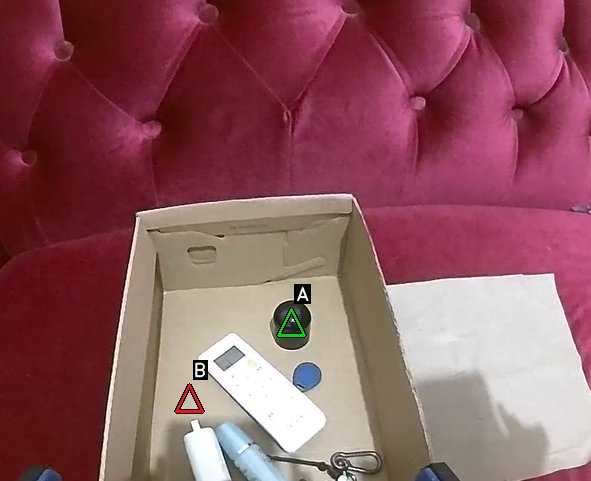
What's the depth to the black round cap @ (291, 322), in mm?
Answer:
396 millimetres
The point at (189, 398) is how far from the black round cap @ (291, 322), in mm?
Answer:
121 millimetres
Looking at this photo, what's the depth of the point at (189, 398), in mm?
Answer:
370 millimetres
